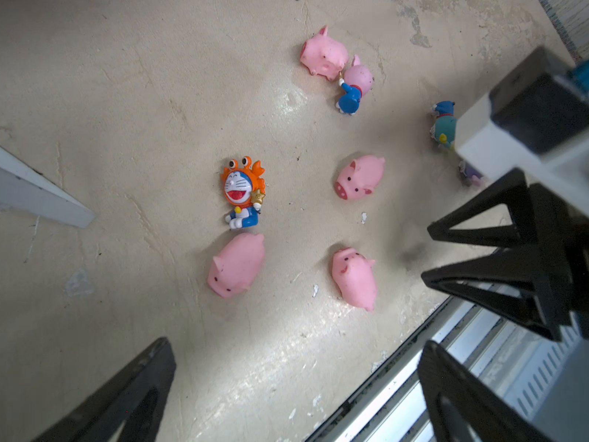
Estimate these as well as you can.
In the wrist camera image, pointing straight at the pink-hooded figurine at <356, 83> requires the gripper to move up.
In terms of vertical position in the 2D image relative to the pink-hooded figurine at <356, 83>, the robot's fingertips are further down.
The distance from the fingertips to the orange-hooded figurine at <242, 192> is 5 inches.
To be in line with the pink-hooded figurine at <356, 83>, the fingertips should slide 2 inches to the right.
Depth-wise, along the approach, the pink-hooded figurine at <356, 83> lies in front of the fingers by 8 inches.
